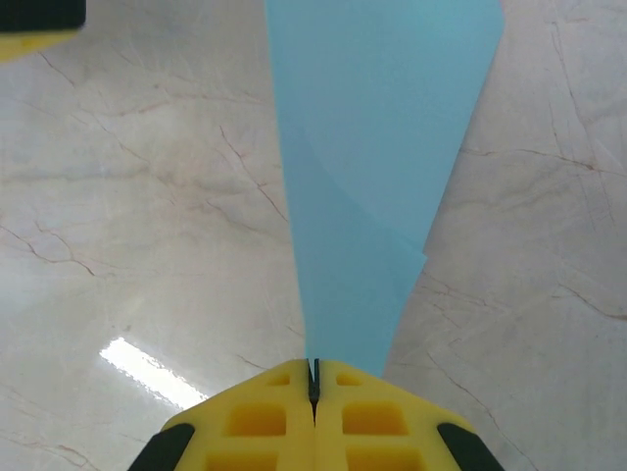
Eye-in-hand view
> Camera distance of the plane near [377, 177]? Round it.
The depth is 15 centimetres.
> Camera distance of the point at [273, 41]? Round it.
The depth is 16 centimetres.
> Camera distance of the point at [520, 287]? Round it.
The depth is 14 centimetres.
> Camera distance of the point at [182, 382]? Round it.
The depth is 14 centimetres.
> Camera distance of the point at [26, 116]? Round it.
The depth is 17 centimetres.
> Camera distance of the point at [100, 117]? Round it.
The depth is 16 centimetres.
